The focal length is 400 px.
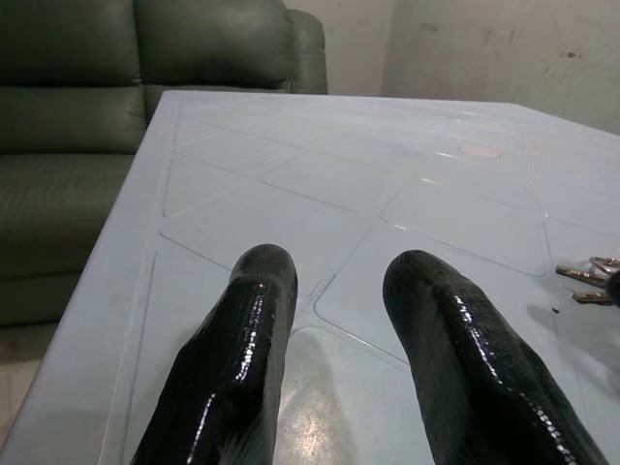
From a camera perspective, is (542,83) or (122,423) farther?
(542,83)

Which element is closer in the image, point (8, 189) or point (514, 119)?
point (514, 119)

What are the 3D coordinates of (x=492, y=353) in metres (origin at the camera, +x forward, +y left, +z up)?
(0.063, -0.028, -0.019)

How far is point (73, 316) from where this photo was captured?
162mm

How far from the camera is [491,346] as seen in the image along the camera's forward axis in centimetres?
6.4

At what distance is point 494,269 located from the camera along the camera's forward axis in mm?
226

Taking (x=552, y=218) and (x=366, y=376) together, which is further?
(x=552, y=218)

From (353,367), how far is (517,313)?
0.09 meters

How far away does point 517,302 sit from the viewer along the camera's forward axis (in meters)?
0.20

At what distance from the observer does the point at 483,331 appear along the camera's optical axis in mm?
66

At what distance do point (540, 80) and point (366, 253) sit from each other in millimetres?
1148

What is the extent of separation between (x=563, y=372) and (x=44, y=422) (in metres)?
0.19

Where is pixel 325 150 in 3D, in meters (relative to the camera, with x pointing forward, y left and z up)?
(0.433, -0.013, 0.089)

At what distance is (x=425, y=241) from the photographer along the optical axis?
0.827ft

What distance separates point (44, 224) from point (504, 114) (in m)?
1.01

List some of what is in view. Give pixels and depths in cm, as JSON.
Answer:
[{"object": "keys", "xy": [586, 276], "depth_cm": 22.3}]

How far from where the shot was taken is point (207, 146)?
41.0cm

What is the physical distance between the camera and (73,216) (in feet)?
3.00
